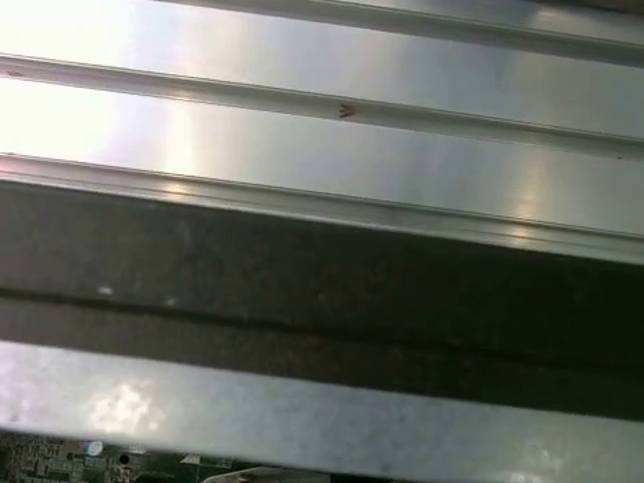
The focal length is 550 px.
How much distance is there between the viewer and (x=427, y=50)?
22.9cm

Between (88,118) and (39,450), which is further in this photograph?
(88,118)

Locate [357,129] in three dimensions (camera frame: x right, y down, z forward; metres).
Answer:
(0.015, -0.045, 0.225)

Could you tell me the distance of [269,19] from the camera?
0.227m

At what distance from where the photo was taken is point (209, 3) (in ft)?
0.749

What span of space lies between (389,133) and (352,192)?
0.029 metres

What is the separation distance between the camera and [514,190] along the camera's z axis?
0.224 m

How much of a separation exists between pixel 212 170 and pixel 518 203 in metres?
0.125

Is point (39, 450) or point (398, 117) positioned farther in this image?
point (398, 117)

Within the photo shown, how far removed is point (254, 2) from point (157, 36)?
0.042 m

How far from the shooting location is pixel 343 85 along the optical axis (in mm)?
226

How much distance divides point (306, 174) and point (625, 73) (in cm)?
14.1

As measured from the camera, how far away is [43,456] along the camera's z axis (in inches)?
7.12

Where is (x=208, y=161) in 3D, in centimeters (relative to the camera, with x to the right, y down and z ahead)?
(-4.6, -3.2, 22.0)

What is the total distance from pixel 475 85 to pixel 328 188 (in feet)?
0.246

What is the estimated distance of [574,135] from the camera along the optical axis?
228 mm

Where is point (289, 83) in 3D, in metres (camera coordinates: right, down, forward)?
(-0.013, -0.064, 0.225)

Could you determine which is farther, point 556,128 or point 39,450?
point 556,128

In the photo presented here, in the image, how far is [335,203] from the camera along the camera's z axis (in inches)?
8.79

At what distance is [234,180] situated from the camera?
220 millimetres

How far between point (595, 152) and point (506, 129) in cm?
3.9
